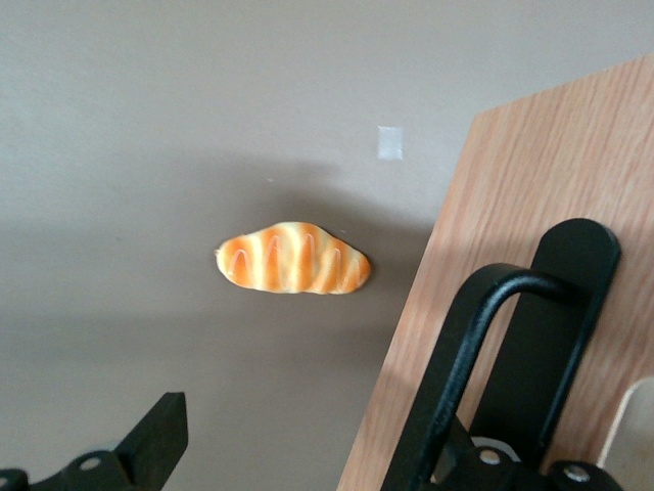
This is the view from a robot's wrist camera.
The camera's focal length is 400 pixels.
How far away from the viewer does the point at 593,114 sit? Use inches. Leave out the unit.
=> 6.1
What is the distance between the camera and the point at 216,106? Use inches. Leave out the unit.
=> 13.2
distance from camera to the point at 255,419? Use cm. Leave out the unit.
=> 38.0
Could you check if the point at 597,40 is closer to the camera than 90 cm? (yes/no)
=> Yes
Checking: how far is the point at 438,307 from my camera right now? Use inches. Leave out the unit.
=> 7.7
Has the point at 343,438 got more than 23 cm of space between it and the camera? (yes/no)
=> Yes
